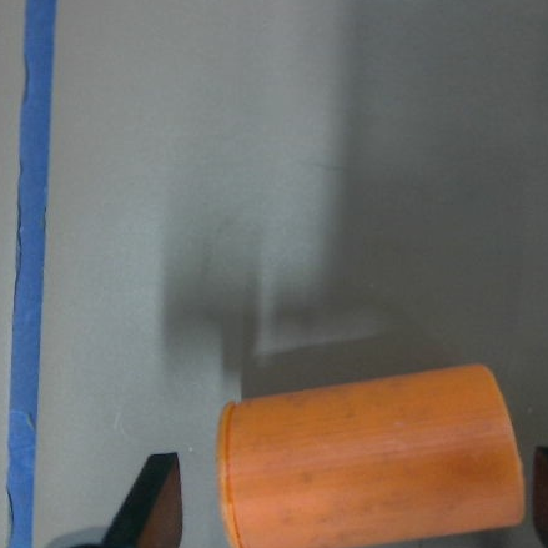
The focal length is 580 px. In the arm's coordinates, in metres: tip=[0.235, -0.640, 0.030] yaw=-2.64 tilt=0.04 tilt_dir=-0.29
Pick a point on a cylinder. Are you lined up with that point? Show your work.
Cylinder: pixel (370, 456)
Spot straight below the gripper: (351, 464)
Offset right in the picture ~ 0.005 m
Offset up in the picture ~ 0.003 m
Picture right, in the arm's axes = (cos(yaw), sin(yaw)) = (cos(-2.64), sin(-2.64)) = (-0.877, -0.481)
Picture up, in the arm's axes = (-sin(yaw), cos(yaw)) = (0.481, -0.877)
Move = offset right * picture right + offset up * picture up = 0.005 * (-0.877, -0.481) + 0.003 * (0.481, -0.877) = (-0.003, -0.005) m
Target = tip + move = (0.235, -0.640) + (-0.003, -0.005) = (0.232, -0.645) m
Length of the move = sqrt((-0.003)**2 + (-0.005)**2) = 0.006 m
Lined up (within 0.02 m)? 0.006 < 0.02, so yes
